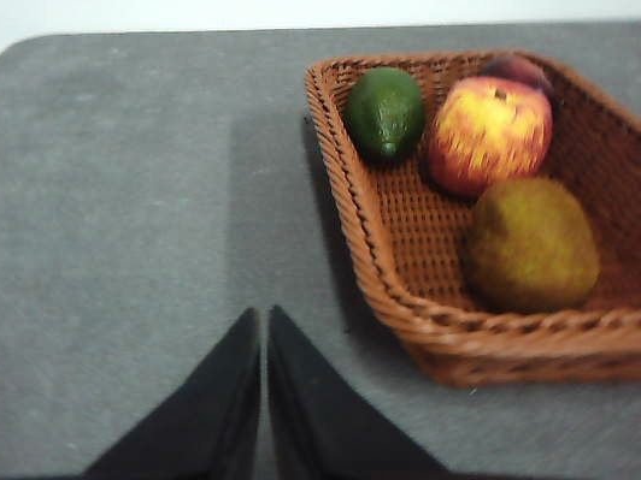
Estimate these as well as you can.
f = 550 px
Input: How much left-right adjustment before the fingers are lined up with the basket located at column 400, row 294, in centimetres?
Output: About 5.0 cm to the right.
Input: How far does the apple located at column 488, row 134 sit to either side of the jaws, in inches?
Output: Just about 5.0 in to the right.
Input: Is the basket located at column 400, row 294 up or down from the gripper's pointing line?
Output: The gripper should go down.
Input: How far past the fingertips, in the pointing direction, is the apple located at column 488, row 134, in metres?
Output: That'd be 0.200 m.
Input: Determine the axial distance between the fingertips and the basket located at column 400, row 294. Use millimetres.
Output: 75 mm along the approach axis.
